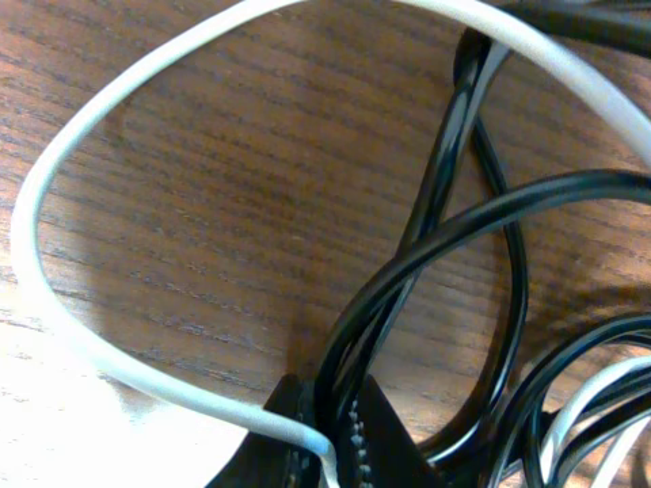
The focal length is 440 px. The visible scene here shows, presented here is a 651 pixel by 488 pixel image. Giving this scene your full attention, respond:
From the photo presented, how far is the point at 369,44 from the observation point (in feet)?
0.260

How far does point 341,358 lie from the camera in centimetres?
9.0

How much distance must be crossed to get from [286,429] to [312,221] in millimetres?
38

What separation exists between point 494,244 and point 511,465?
2.06 inches

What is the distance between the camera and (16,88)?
0.240ft

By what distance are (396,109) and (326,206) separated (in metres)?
0.023

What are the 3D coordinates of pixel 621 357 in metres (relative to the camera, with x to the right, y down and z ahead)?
(0.070, 0.027, 0.103)

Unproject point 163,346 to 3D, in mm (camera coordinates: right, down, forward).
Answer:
(-32, 20, 88)

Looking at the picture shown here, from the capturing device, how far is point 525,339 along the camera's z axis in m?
0.099

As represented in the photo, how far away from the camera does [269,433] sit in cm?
6.8

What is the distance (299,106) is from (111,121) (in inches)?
1.29

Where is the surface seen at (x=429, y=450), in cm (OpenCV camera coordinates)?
(2.4, 4.9, 10.3)

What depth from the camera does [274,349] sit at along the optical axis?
0.301 ft

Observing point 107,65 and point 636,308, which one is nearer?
point 107,65

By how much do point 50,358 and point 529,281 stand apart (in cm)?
10.0

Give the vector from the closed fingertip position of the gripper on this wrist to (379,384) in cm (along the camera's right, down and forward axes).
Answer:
(1.2, -0.3, 0.2)

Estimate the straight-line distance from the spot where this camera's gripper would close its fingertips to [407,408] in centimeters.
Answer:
2.0

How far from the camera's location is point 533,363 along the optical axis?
10.1cm

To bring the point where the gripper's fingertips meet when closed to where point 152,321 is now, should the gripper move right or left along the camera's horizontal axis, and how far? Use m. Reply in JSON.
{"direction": "left", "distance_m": 0.034}

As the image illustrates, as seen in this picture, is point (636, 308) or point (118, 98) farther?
point (636, 308)

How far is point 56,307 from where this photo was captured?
0.083 metres

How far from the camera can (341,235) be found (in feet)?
0.287

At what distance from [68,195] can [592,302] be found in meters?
0.111
